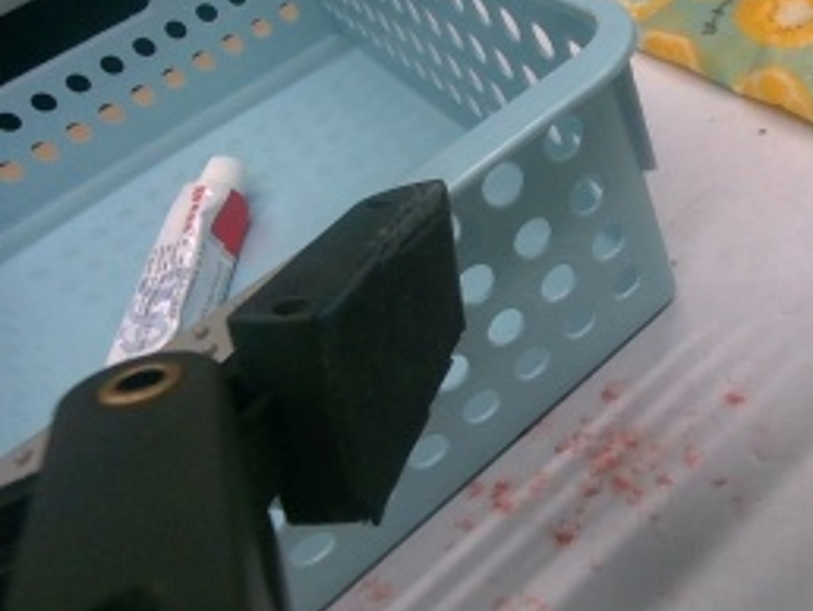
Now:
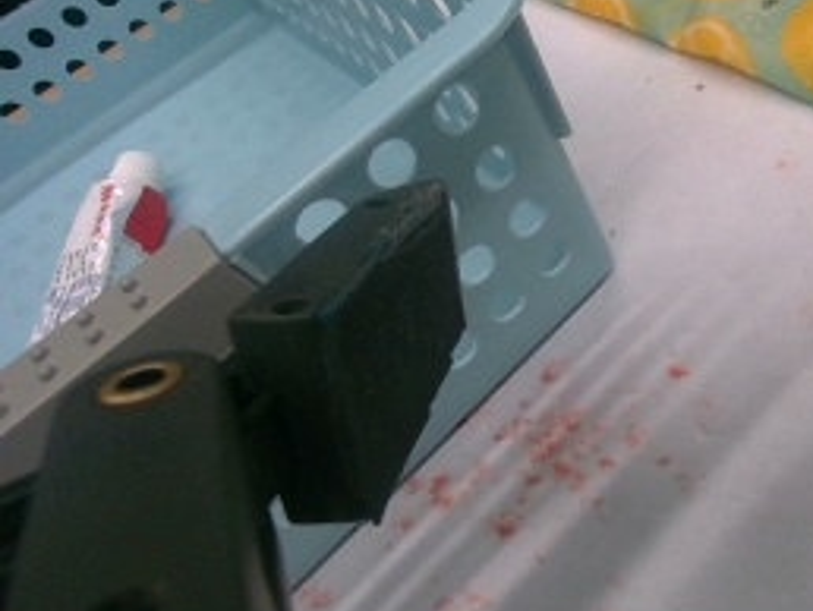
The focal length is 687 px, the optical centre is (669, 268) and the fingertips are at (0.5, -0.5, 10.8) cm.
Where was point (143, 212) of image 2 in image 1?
[227, 213]
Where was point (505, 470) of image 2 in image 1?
[565, 481]
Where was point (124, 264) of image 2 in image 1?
[208, 260]
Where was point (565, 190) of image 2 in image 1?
[643, 220]
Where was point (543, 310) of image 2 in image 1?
[611, 330]
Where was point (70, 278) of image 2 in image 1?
[160, 270]
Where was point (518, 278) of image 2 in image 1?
[593, 299]
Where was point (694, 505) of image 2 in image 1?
[748, 525]
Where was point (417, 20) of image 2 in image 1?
[515, 54]
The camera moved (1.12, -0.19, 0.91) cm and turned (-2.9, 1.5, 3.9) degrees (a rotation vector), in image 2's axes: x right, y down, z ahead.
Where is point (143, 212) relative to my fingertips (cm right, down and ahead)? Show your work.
In image 1: (227, 213)
Lens distortion: small
Corrected for the turn = (227, 213) rotated by (2.9, -1.5, -3.9) degrees = (195, 208)
Disparity in x = 195 - 143 = 52 px
Pixels from centre = 195 - 669 = -474 px
Depth = (focal length · move right - pixels from centre · move ahead) / disparity = (687 · 1.12 - (-474) · 0.91) / 52 = (769.44 - (-431.34)) / 52 = 1200.78 / 52 = 23.1 cm
Right of the camera ≈ -17.9 cm
Down from the camera ≈ -1.9 cm
From the fingertips = (right, down, depth) - fingertips = (-17.9, -1.9, 23.1) - (0.5, -0.5, 10.8) = (-18.4, -1.4, 12.3) cm
Would closing now pinch that exact spot? no
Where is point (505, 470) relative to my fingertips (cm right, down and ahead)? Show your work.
In image 1: (565, 481)
Lens distortion: small
Corrected for the turn = (565, 481) rotated by (2.9, -1.5, -3.9) degrees = (562, 451)
Disparity in x = 562 - 505 = 57 px
Pixels from centre = 562 - 669 = -107 px
Depth = (focal length · move right - pixels from centre · move ahead) / disparity = (687 · 1.12 - (-107) · 0.91) / 57 = (769.44 - (-97.37)) / 57 = 866.81 / 57 = 15.2 cm
Right of the camera = (x - centre x) · depth / focal length = (505 - 669) · 15.2 / 687 = -3.6 cm
Down from the camera = (y - centre y) · depth / focal length = (470 - 268) · 15.2 / 687 = 4.5 cm
From the fingertips = (right, down, depth) - fingertips = (-3.6, 4.5, 15.2) - (0.5, -0.5, 10.8) = (-4.1, 5.0, 4.4) cm
Would closing now pinch that exact spot? no
